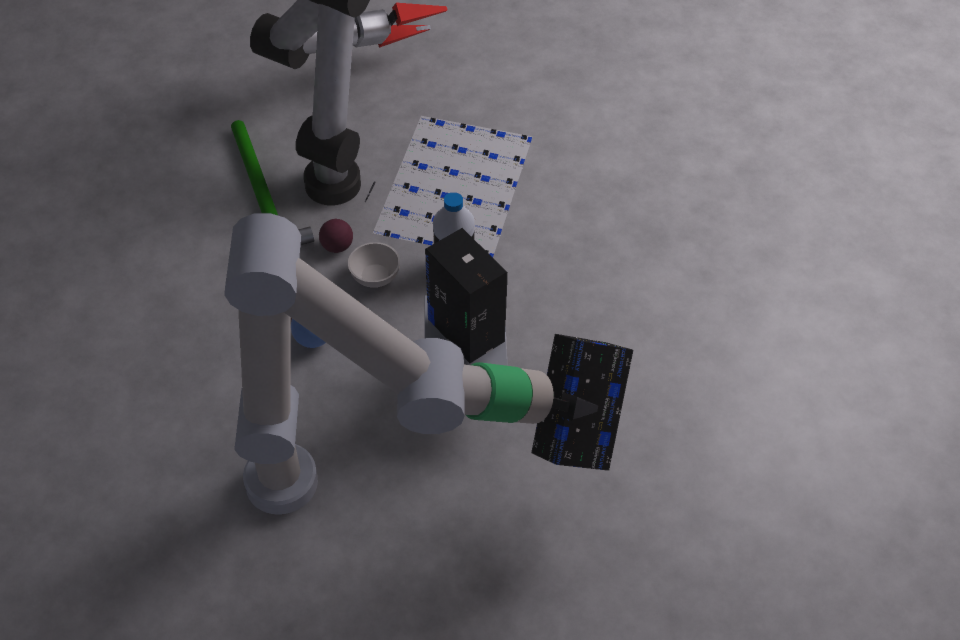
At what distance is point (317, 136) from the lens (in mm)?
2018

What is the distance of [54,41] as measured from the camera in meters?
2.360

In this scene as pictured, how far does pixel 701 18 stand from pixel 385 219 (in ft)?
2.644

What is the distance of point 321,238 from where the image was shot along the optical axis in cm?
201.1

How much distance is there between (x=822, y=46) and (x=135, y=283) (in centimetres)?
136.7

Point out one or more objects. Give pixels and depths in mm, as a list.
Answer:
- box (590,383): 1594 mm

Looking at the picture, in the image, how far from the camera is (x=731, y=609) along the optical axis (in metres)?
1.664

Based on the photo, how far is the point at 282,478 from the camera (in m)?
1.708

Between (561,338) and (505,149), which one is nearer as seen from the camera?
(561,338)

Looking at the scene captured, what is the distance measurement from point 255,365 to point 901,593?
0.931 m

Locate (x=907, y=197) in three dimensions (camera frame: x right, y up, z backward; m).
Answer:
(0.745, 0.214, -2.131)

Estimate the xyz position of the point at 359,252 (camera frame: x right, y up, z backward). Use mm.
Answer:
(-198, 111, -2008)

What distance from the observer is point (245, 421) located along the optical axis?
160.4cm

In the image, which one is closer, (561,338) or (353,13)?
(561,338)

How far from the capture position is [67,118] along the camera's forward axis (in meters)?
2.232

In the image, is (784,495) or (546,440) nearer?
(546,440)

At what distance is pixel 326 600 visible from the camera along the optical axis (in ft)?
5.468

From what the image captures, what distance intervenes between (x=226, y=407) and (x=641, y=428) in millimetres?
628
